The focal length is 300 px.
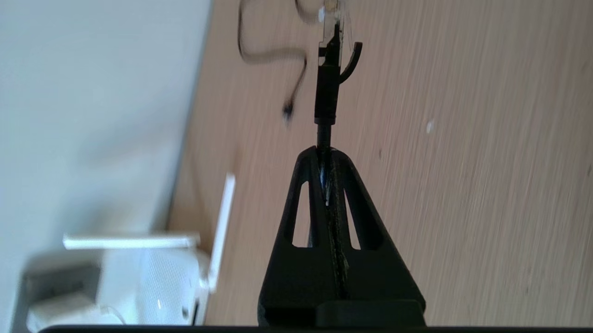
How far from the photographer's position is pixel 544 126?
12.67 inches

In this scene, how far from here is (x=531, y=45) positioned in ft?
1.110

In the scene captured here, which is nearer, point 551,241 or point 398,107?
point 551,241

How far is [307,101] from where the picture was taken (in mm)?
472

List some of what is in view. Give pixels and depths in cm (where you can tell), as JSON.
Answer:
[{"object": "white adapter", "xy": [62, 317], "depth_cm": 37.8}, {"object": "white router", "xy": [153, 286], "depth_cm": 51.5}, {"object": "black ethernet cable", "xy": [325, 92]}, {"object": "grey wall socket", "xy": [62, 280], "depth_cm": 39.2}]

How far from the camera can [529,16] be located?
1.126ft

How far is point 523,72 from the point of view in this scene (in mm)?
338

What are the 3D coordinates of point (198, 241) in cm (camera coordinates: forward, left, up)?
(53.0, 17.2, -12.5)

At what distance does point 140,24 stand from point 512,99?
0.490 meters

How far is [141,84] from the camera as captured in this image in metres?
0.440

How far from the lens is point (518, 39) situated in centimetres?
34.5

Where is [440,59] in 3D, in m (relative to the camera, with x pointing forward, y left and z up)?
(0.384, -0.187, 0.142)

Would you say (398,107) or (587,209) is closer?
(587,209)

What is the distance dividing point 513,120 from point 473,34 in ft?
0.393

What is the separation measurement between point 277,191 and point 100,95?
0.275 metres

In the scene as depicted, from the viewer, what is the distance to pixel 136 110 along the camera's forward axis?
17.35 inches

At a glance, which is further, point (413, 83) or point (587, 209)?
point (413, 83)

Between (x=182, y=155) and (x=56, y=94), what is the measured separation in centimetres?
25.0
